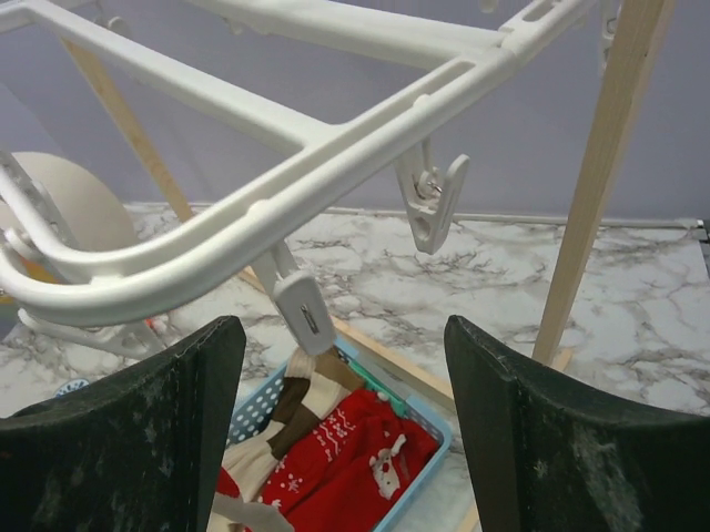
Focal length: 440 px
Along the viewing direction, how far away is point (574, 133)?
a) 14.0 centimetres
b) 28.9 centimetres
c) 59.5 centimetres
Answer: c
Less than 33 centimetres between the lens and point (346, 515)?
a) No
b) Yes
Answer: a
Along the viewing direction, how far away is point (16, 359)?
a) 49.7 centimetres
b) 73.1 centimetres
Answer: b
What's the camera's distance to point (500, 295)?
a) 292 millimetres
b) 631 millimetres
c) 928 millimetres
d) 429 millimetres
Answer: b
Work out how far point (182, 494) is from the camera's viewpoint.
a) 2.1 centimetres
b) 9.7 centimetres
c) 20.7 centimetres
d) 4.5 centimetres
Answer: b
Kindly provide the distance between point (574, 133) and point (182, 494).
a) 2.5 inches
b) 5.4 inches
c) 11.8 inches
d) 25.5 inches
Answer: d
